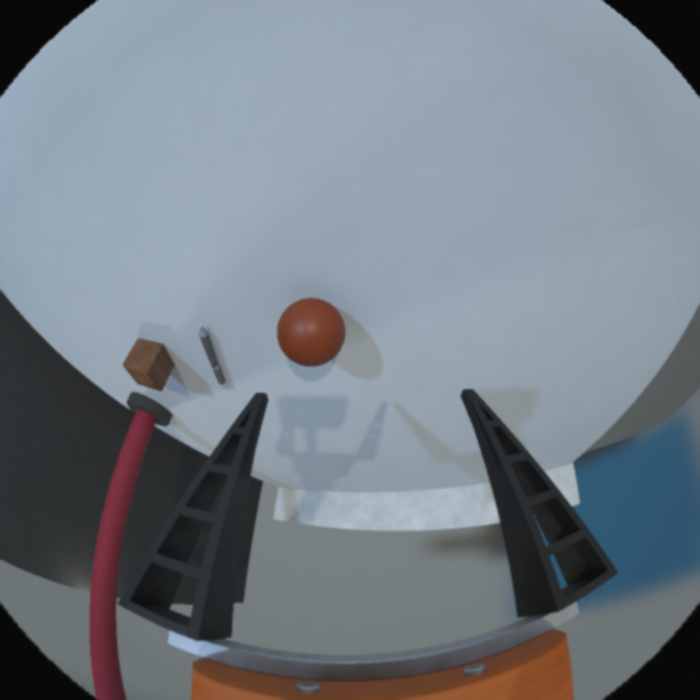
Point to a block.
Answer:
(149,364)

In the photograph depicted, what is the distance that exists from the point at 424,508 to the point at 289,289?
0.71 m

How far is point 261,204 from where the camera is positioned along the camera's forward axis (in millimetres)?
121

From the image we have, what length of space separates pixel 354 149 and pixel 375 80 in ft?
0.12

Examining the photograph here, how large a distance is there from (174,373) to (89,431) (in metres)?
0.43

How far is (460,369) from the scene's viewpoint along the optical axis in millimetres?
216

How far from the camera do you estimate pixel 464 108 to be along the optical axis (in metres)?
0.07

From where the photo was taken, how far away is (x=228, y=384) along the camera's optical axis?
27.3 centimetres

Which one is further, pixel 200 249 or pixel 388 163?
pixel 200 249

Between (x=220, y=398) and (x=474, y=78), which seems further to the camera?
(x=220, y=398)

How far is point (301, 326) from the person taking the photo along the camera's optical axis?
143 millimetres

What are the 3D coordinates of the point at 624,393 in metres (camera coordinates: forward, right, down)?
(0.231, 0.385, 0.061)

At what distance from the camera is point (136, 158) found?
90mm

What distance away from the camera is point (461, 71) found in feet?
0.20

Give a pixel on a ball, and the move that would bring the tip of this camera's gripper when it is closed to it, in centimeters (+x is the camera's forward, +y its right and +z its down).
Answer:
[310, 331], offset (3.2, -2.8, -2.9)

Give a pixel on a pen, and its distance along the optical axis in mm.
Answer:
[211, 356], 221 mm

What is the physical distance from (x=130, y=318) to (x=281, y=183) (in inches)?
8.15

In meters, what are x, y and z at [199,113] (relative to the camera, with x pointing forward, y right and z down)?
(0.078, -0.073, -0.114)

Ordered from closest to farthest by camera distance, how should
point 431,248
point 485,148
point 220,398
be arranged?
point 485,148 < point 431,248 < point 220,398

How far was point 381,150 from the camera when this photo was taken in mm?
97
